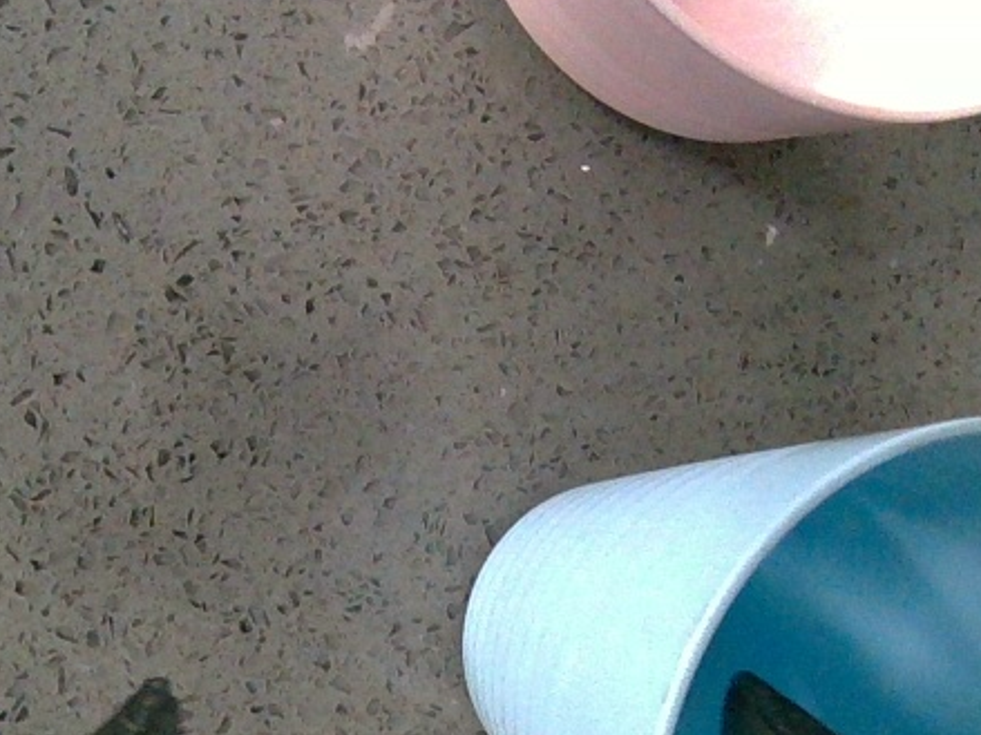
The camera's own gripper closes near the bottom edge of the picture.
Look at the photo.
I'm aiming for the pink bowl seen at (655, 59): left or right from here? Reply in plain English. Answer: That's right.
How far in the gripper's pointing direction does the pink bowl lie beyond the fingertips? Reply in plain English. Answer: It's 72 mm.
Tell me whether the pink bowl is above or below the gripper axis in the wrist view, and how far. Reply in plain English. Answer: Around 61 mm up, I think.
